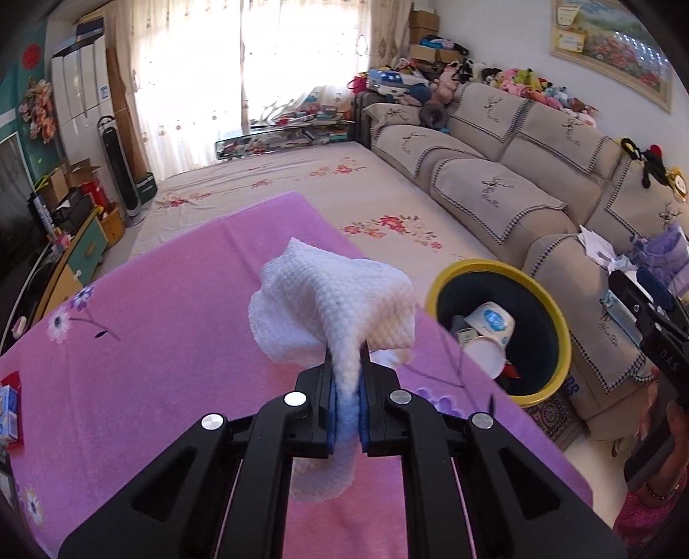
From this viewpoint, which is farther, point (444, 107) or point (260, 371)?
point (444, 107)

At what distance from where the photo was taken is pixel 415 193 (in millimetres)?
1535

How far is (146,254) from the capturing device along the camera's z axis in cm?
26.7

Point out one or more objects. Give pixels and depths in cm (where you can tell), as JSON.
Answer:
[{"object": "white textured paper towel", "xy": [336, 305]}, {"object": "yellow-rimmed dark trash bin", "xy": [556, 327], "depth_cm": 31.4}, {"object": "pink flowered tablecloth", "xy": [151, 344], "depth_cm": 21.4}]

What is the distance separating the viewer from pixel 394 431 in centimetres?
6.6

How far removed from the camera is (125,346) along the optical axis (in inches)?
8.11

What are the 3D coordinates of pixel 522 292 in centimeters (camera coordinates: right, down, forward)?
(30.8, 1.6, 37.8)

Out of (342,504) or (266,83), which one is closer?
(342,504)

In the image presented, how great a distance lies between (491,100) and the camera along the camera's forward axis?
1384 mm

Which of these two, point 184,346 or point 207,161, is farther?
point 207,161

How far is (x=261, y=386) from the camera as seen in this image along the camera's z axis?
7.82 inches

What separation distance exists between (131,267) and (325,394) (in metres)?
0.318

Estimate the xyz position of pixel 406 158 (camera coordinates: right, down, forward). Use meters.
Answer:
(0.428, -0.826, 1.581)

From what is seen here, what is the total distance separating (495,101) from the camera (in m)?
1.356

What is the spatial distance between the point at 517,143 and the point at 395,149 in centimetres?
88.2

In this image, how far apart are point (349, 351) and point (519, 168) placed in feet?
6.042

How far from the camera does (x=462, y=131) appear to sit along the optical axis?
1.682 m

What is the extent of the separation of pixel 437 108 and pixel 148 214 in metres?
2.378
